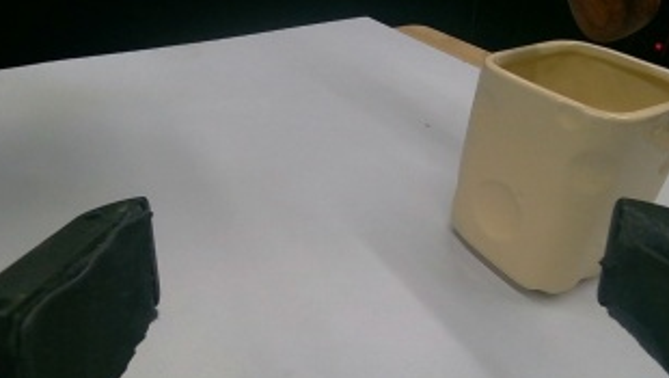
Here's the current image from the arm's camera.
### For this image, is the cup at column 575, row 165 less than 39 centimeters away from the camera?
yes

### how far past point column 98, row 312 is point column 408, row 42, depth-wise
51.9 centimeters

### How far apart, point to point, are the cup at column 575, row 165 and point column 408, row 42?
42.7 centimeters

